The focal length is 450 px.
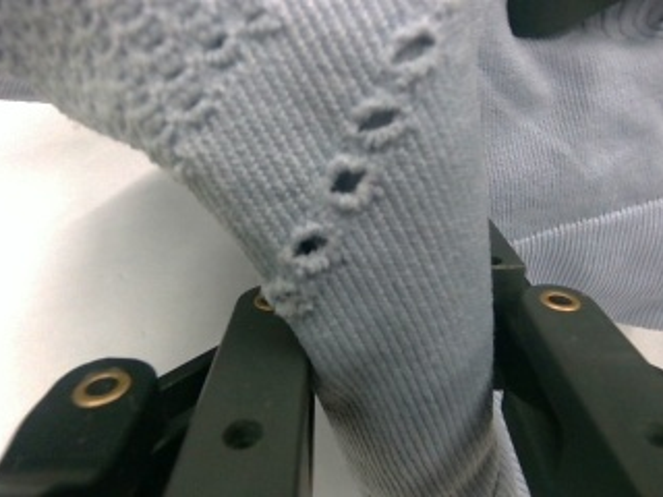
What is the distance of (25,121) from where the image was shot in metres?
0.224

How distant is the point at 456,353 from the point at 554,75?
9.5 cm

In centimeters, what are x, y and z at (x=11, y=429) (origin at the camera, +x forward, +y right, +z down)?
(13.9, -9.5, 5.4)

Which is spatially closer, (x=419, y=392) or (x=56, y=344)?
(x=419, y=392)

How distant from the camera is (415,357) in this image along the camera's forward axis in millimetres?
67

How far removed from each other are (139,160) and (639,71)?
0.199 m

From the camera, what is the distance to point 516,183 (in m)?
0.130

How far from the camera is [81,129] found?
224 mm

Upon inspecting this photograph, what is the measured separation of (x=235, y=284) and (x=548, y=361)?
5.19 inches

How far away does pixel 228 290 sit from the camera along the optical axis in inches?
6.83

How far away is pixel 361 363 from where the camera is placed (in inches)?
2.66

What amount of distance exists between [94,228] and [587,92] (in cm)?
18.4

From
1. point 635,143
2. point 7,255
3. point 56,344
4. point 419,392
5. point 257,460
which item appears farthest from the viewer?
point 7,255

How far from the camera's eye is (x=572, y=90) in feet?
0.404

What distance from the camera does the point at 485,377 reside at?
7.5 cm

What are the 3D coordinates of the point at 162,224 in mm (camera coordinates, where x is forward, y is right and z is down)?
(191, -70, -10)

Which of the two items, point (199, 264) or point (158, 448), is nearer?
point (158, 448)

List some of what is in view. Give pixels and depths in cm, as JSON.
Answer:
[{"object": "knit", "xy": [388, 156], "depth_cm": 5.6}]
